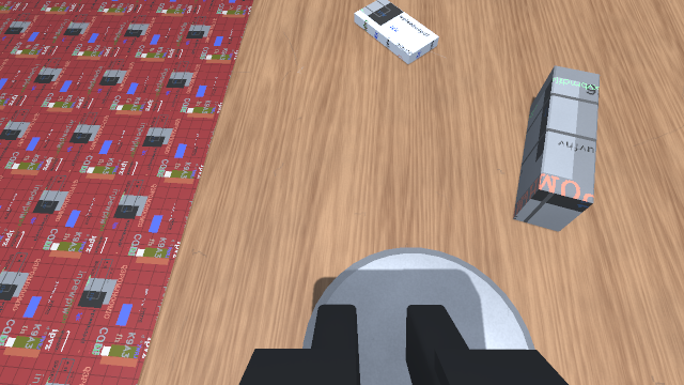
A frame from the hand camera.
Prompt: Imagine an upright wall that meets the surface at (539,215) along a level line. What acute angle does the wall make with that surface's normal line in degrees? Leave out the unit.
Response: 90

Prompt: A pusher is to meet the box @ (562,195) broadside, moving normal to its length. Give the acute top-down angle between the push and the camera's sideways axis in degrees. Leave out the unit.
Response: 24

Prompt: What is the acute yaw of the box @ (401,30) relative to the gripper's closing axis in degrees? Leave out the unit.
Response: 51

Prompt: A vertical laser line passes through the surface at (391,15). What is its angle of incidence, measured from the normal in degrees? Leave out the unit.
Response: 0

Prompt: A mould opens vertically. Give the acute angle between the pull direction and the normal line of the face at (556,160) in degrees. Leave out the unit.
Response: 0

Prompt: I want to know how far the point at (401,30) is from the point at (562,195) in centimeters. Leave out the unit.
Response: 15.1

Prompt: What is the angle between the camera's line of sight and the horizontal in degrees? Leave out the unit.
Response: 62

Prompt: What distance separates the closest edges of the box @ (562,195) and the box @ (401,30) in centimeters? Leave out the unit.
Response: 7.3

